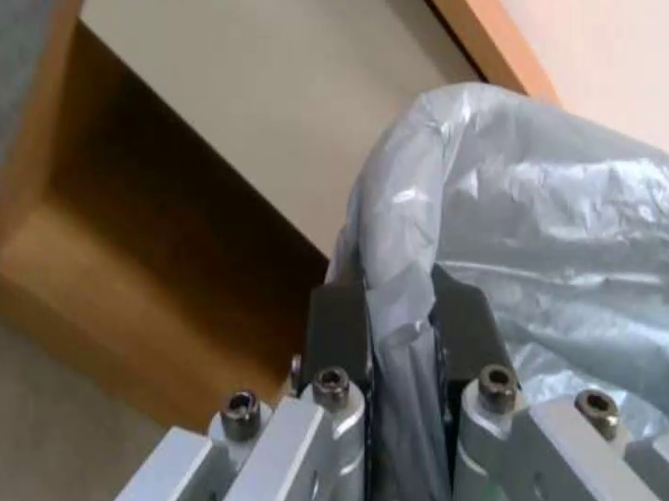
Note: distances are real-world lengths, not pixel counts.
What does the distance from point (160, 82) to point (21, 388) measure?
0.919 ft

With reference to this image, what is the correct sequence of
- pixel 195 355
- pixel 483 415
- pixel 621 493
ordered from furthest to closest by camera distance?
1. pixel 195 355
2. pixel 483 415
3. pixel 621 493

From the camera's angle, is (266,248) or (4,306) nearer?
(4,306)

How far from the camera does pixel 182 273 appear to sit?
0.521m

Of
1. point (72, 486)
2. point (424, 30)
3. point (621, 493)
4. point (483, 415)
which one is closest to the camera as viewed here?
point (621, 493)

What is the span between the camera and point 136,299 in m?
0.465

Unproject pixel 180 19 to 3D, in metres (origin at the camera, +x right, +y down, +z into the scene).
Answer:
(-0.089, -0.099, 0.266)

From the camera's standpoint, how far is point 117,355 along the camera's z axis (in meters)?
0.427

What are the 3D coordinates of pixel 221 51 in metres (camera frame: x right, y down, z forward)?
(-0.066, -0.088, 0.272)

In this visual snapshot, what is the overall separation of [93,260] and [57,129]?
0.118m

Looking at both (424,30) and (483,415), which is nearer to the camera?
(483,415)

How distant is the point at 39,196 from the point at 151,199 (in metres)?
0.123

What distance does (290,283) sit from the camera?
0.642m

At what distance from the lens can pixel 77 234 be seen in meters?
0.451

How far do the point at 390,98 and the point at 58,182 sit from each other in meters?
0.360

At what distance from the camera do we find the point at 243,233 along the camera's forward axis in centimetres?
62.1

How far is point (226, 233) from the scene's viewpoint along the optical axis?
59.9cm

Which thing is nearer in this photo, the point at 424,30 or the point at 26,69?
the point at 424,30

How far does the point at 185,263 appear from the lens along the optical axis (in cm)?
52.9

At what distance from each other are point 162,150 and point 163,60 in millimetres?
323

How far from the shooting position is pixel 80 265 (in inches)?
17.26

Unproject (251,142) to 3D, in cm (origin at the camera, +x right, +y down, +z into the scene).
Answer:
(-5.4, -5.3, 30.2)

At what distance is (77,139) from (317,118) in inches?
11.67
